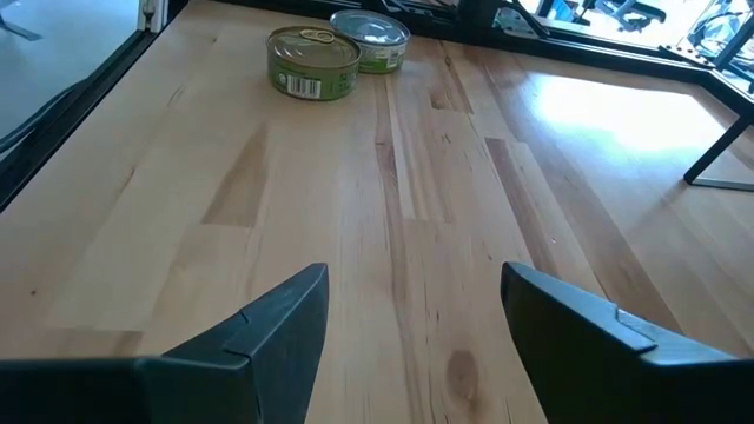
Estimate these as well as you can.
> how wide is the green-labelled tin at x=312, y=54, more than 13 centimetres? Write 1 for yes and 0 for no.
0
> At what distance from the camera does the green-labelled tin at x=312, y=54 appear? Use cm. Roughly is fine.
Around 34 centimetres
